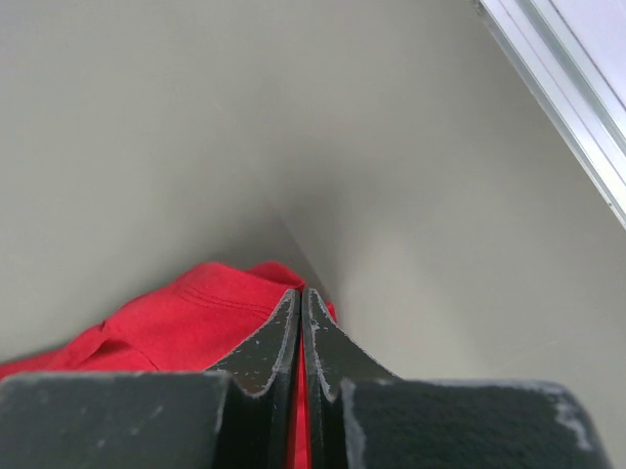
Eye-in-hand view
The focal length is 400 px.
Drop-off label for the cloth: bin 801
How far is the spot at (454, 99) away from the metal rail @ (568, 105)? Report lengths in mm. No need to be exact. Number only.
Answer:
74
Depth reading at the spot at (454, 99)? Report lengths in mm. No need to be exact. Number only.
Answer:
284
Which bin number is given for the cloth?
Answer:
Bin 801
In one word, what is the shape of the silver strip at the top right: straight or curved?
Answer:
Straight
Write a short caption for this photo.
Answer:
Gripper over red cloth on a grey surface
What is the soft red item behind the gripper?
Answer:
A piece of red fabric
